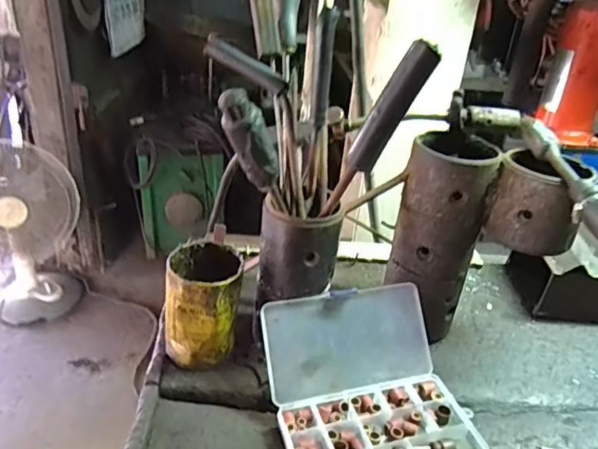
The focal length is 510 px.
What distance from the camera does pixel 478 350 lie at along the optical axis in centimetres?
60.3

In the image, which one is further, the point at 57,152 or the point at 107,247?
the point at 107,247

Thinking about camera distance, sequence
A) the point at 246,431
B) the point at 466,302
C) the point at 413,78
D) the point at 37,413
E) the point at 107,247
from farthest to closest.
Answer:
the point at 107,247, the point at 37,413, the point at 466,302, the point at 246,431, the point at 413,78

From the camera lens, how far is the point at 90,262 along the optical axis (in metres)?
2.20

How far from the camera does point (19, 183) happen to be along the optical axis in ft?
6.90

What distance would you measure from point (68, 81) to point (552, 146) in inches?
68.36

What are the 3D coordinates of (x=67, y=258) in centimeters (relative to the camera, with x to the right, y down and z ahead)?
(-96.6, 14.3, 212.9)

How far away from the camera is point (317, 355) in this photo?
20.26 inches

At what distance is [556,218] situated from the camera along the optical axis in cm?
48.5

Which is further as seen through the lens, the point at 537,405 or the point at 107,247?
the point at 107,247

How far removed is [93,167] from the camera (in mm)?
2075

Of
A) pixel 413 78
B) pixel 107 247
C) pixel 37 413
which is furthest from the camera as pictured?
pixel 107 247

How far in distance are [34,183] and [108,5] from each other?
30.93 inches

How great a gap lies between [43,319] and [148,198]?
1.984 feet

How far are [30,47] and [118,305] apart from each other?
0.96 m

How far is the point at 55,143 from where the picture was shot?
6.594 ft

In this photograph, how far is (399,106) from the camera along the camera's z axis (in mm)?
436

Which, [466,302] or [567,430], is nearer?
[567,430]

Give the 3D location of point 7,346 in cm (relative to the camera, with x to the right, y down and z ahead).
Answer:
(-100.4, 42.2, 175.9)

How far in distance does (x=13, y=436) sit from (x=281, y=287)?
52.47 inches

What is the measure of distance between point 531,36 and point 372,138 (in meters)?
0.63

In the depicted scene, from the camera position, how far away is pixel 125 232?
2.29m

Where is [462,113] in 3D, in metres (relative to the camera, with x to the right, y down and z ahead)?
(0.176, -0.120, 0.551)
